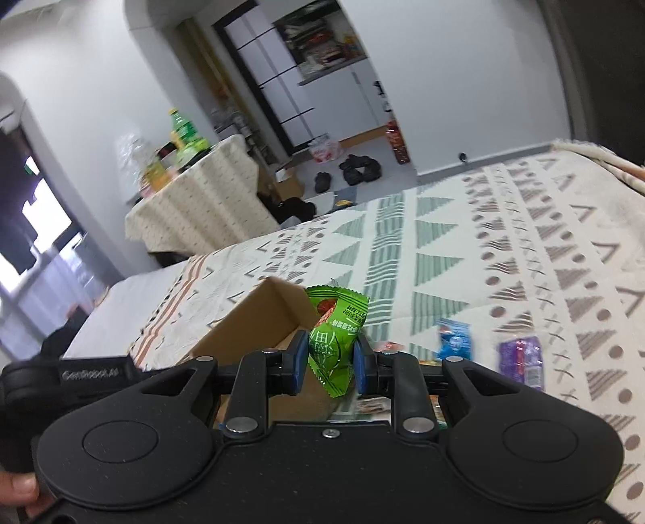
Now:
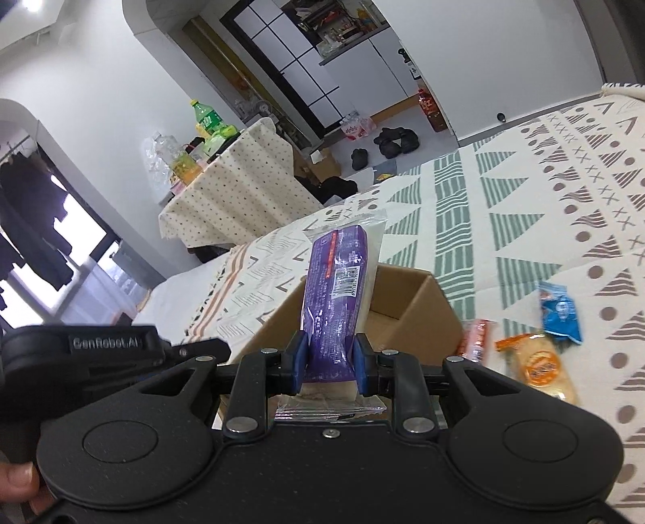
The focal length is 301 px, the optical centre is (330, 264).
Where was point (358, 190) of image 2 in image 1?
[314, 214]
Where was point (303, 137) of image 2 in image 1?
[272, 153]
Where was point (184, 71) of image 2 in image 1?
[168, 75]
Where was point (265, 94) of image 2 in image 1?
[242, 106]
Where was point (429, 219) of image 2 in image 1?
[365, 253]
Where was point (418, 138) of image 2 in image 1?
[381, 169]
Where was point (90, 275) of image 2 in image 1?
[51, 263]
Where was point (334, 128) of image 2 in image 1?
[303, 148]
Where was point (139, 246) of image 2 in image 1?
[103, 242]
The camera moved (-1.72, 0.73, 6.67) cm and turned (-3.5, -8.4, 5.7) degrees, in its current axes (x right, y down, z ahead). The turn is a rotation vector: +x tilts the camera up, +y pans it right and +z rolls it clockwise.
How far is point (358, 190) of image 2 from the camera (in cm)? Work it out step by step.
In image 1: (314, 214)
Lens distortion: small
Without the rotation = (314, 214) rotated by (3.5, 8.4, -5.7) degrees = (352, 194)
Disparity in x = 352 - 358 = -6 px, too small to triangulate
Depth by eye ≈ 173.4 cm
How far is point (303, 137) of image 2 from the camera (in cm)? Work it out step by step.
In image 1: (272, 153)
Lens distortion: too large to triangulate
Depth by eye ≈ 315.1 cm
